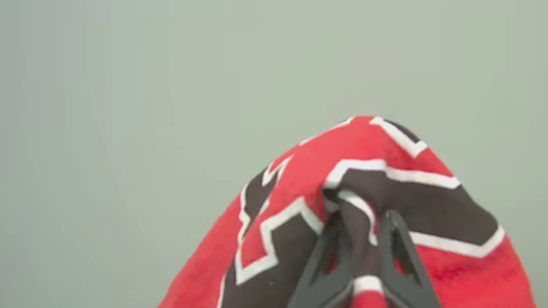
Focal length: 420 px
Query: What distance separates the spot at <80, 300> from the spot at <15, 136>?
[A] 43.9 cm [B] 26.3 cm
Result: B
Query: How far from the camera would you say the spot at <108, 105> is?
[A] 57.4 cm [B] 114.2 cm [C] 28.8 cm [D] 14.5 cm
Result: A
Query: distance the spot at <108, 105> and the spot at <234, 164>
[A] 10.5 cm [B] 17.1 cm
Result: B
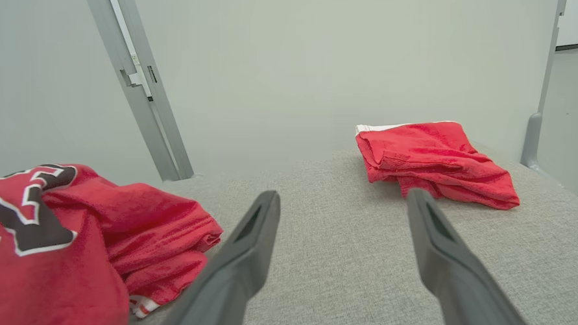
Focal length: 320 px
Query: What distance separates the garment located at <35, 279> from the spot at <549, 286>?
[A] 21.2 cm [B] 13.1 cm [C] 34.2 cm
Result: C
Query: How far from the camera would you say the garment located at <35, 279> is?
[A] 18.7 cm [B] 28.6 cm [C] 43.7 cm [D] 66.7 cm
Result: A
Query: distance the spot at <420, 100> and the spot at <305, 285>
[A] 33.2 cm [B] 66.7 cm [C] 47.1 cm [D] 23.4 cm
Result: B
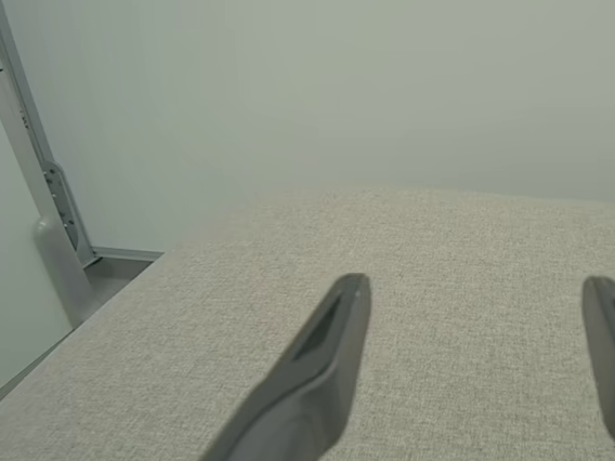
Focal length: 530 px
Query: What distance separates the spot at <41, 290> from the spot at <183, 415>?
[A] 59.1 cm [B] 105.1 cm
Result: A
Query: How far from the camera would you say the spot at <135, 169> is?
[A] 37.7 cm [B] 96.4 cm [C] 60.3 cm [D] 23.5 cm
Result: B
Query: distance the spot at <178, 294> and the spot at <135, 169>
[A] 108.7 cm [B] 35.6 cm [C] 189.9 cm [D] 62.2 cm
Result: D
